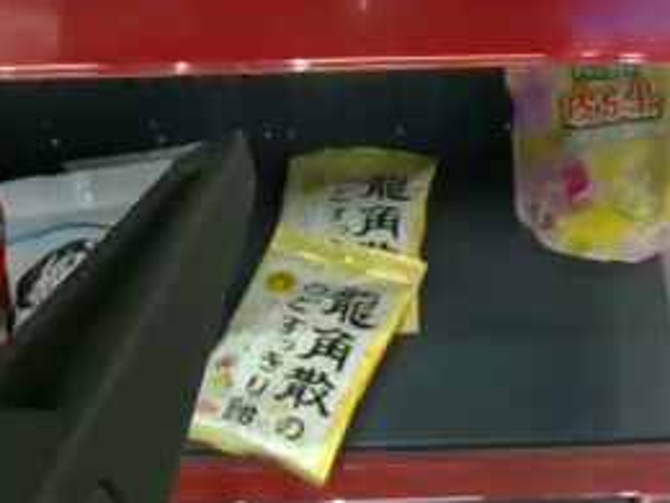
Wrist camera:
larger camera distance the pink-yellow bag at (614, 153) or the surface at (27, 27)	pink-yellow bag at (614, 153)
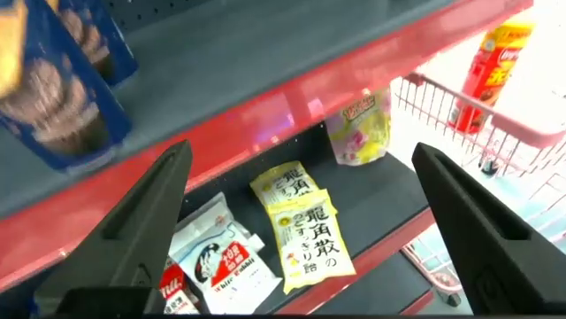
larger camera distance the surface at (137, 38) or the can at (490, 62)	can at (490, 62)
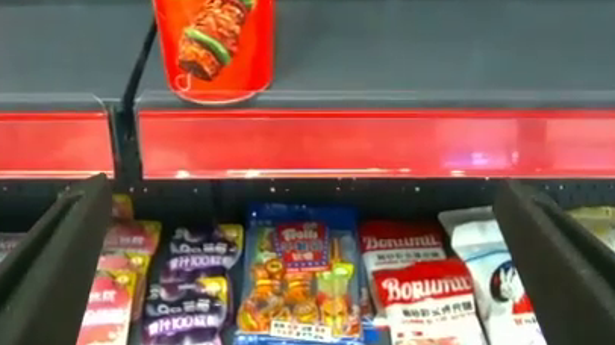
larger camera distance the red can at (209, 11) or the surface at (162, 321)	surface at (162, 321)
